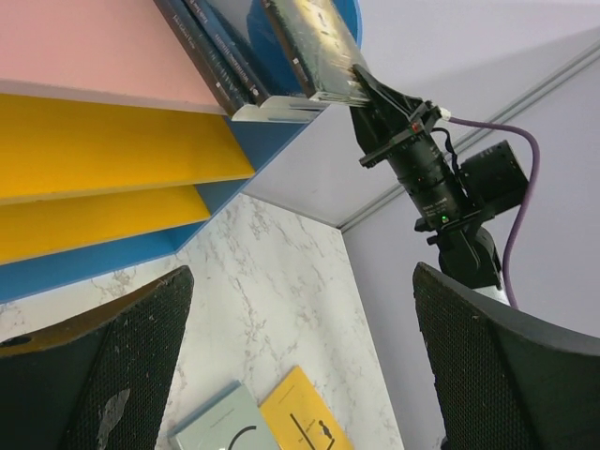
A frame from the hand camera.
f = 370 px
Determine if the end effector, advanced 30 cm along its pointing direction, would still be short of the black book at (226, 86). Answer yes or no.
no

teleop check: sideways distance from claw to the black book at (226, 86)?
Just about 7 cm to the left.

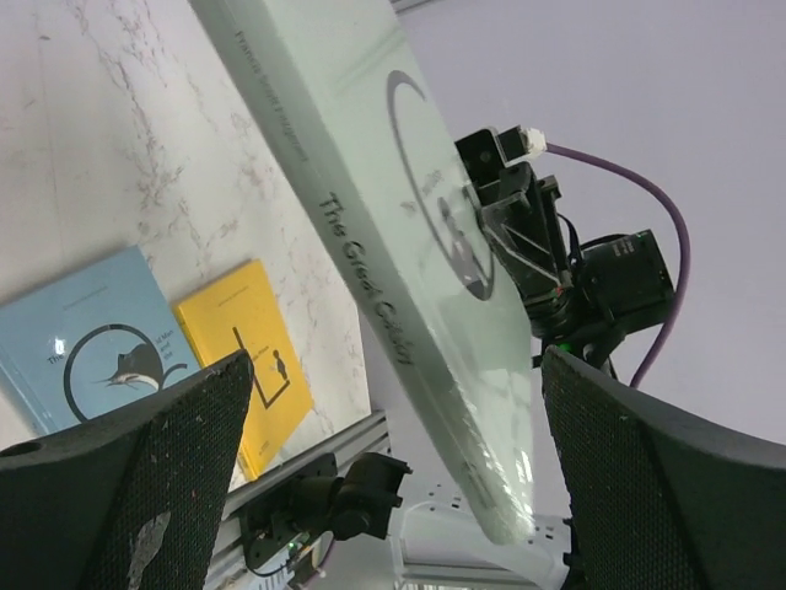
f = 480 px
Determine if the end effector, advanced 8 cm along its pointing direction, would still be short of the pale blue book at (93, 341). Answer yes or no.
yes

teleop check: sideways distance from claw to the pale blue book at (93, 341)?
Just about 25 cm to the left.

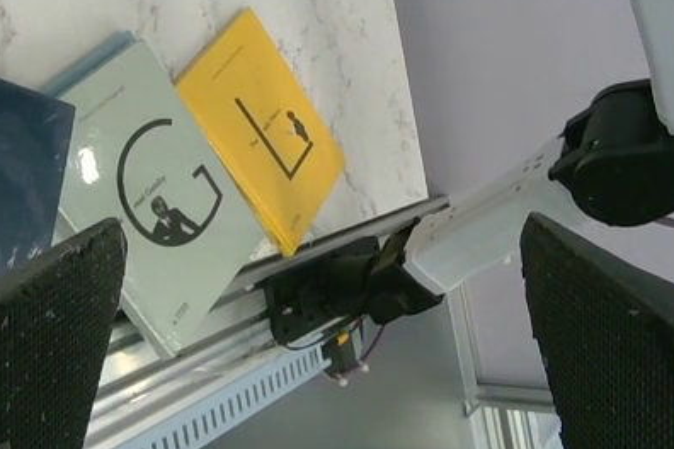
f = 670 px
Determine if the end effector, advanced 53 cm along its pointing direction, would still be short of the pale blue book at (143, 169). Answer yes or no.
no

teleop check: sideways distance from claw to the pale blue book at (143, 169)?
Just about 14 cm to the left.

